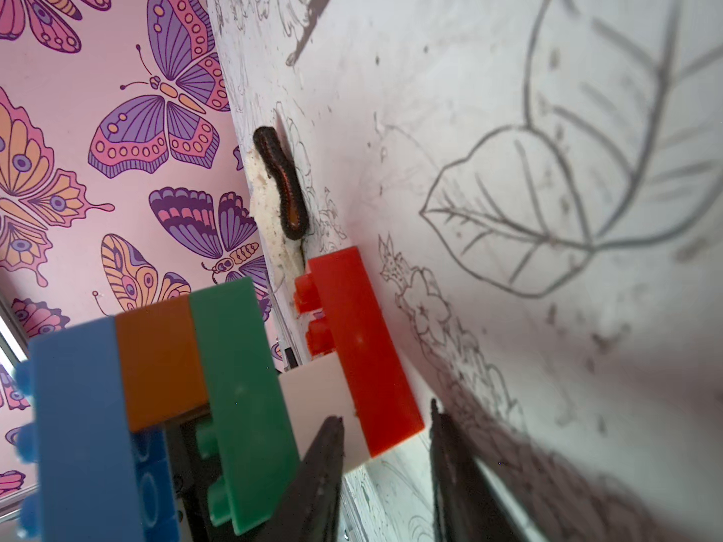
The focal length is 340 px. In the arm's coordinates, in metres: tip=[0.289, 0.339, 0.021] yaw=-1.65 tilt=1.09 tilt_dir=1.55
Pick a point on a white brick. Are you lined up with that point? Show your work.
White brick: at (314, 403)
Going straight down, the gripper lands at: (431, 413)
Gap right in the image ≈ -0.019 m
Gap up in the image ≈ 0.001 m
Image right, in the arm's axes = (cos(yaw), sin(yaw)) = (cos(-1.65), sin(-1.65)) = (-0.079, -0.997)
Image up, in the arm's axes = (-sin(yaw), cos(yaw)) = (0.997, -0.079)
Move = gap right · image right + gap up · image up = -0.019 · (-0.079, -0.997) + 0.001 · (0.997, -0.079) = (0.002, 0.019) m
Target = tip + move = (0.289, 0.339) + (0.002, 0.019) = (0.291, 0.358) m
Length of the move = √(0.002² + 0.019²) = 0.019 m
Lined up (within 0.02 m)? 0.019 < 0.02, so yes
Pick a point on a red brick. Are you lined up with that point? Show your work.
Red brick: at (361, 344)
Going straight down, the gripper lands at: (431, 413)
Gap right in the image ≈ -0.026 m
Gap up in the image ≈ 0.009 m
Image right, in the arm's axes = (cos(yaw), sin(yaw)) = (cos(-1.65), sin(-1.65)) = (-0.079, -0.997)
Image up, in the arm's axes = (-sin(yaw), cos(yaw)) = (0.997, -0.079)
Move = gap right · image right + gap up · image up = -0.026 · (-0.079, -0.997) + 0.009 · (0.997, -0.079) = (0.011, 0.025) m
Target = tip + move = (0.289, 0.339) + (0.011, 0.025) = (0.300, 0.364) m
Length of the move = √(0.011² + 0.025²) = 0.027 m
Lined up (within 0.02 m)? 0.027 ≥ 0.02, so no
